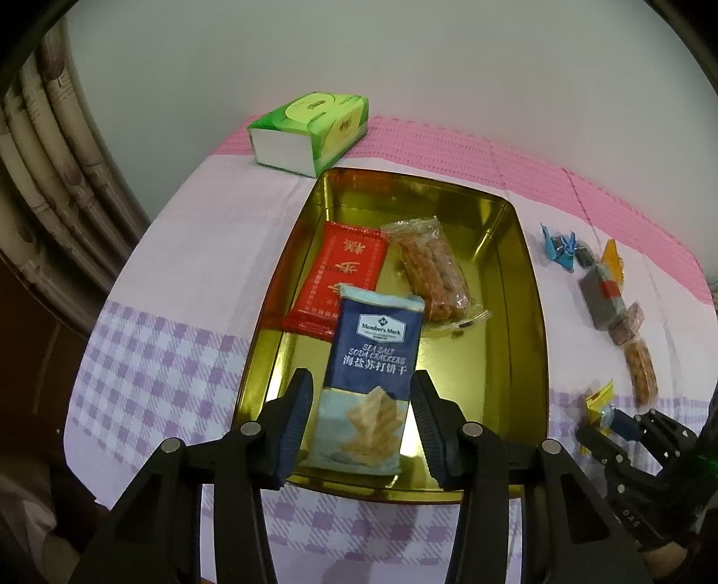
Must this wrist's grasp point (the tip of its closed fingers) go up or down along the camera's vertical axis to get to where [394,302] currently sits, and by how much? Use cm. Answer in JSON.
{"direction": "up", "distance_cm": 3.5}

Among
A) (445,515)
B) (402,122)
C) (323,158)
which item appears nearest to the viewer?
(445,515)

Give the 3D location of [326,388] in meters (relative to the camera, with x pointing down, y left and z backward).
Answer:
(0.051, 0.020, -0.158)

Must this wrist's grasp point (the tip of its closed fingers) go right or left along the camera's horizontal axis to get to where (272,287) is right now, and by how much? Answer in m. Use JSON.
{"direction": "left", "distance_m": 0.053}

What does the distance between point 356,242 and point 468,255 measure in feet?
0.342

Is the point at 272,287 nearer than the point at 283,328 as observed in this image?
Yes

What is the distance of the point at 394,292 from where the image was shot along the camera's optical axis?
218 mm

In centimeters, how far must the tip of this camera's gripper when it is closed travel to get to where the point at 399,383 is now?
4.3

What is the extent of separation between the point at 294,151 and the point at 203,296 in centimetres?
18.1

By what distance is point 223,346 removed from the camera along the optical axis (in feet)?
0.625

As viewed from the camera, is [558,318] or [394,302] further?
[558,318]

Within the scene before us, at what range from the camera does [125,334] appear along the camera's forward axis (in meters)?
0.188

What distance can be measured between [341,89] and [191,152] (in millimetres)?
383

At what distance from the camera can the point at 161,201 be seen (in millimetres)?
630

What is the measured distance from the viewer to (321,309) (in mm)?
192

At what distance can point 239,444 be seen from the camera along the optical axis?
6.7 centimetres

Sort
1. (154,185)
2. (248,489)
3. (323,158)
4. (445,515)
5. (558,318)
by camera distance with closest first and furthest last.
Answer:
1. (248,489)
2. (445,515)
3. (558,318)
4. (323,158)
5. (154,185)

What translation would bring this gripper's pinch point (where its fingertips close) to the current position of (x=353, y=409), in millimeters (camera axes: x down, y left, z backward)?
(27, 4, -24)

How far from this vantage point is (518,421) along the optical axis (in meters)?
0.154

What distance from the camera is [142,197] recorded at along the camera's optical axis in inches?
24.37

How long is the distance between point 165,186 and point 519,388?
86.3 centimetres

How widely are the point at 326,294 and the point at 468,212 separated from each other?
0.508 feet

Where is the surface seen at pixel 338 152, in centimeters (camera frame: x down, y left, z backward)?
(-18.2, 2.6, -29.7)

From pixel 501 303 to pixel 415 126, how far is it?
319 mm

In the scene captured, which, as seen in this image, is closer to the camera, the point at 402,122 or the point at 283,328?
the point at 283,328

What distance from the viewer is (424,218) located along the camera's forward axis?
0.244m

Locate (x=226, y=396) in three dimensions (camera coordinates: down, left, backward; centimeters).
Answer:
(6.7, 9.5, -17.3)
